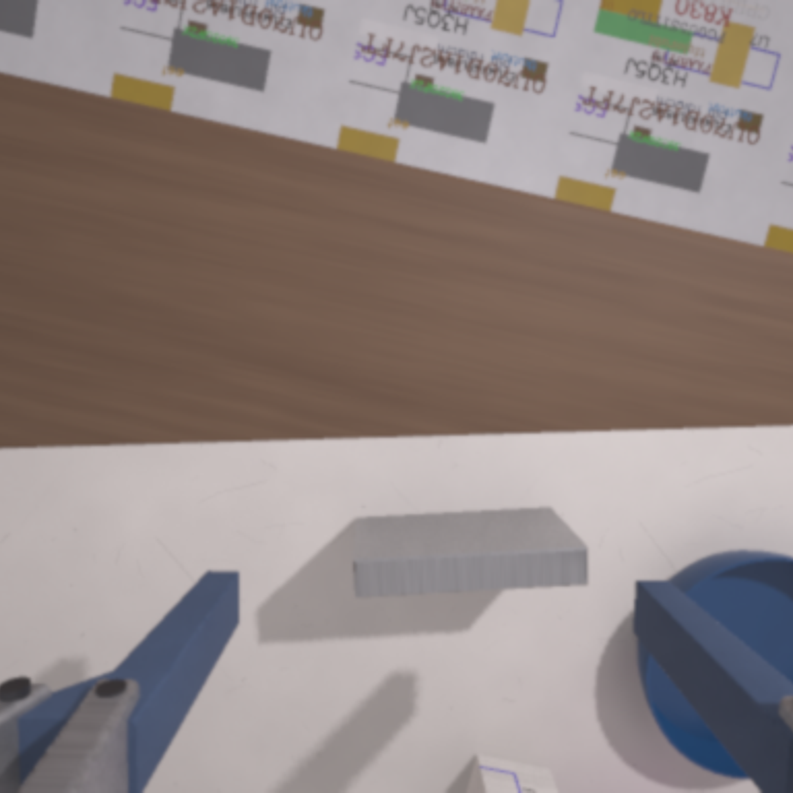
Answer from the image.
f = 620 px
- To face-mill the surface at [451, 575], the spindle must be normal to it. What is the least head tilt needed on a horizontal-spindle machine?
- 90 degrees.
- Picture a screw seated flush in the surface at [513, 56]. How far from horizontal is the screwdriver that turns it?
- 90 degrees.
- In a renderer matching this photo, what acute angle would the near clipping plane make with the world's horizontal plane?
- 8 degrees.
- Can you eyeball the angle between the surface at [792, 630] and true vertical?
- 90 degrees.
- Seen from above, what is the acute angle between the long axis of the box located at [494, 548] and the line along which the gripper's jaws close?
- 4 degrees.
